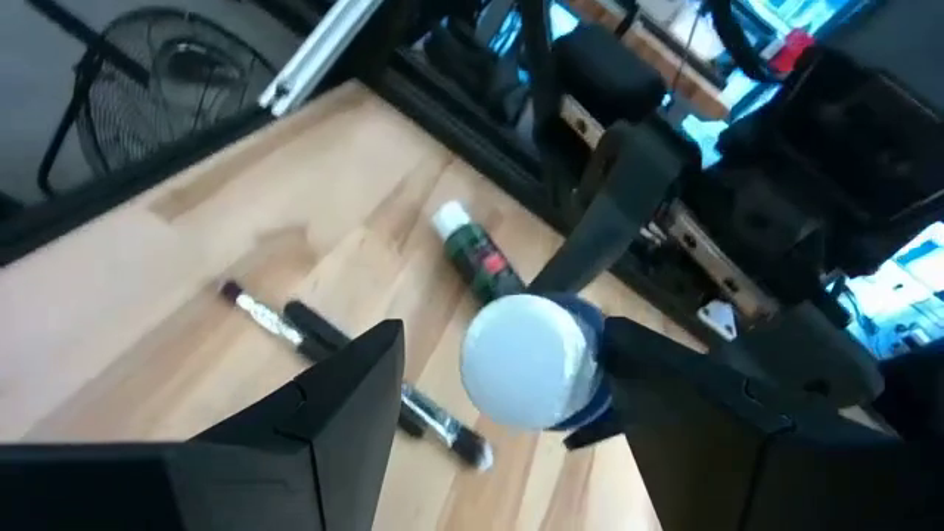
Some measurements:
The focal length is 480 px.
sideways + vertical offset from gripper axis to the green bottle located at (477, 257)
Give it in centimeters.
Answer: left 0.7 centimeters, then down 6.0 centimeters
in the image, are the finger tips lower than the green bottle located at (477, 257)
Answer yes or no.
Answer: yes
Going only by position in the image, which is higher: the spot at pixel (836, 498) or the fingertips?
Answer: the fingertips
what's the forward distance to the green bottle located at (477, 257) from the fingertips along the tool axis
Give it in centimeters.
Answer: 22.4 centimeters
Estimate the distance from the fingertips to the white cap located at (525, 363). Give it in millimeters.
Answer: 13 millimeters
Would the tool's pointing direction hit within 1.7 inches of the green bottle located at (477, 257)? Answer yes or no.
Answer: no
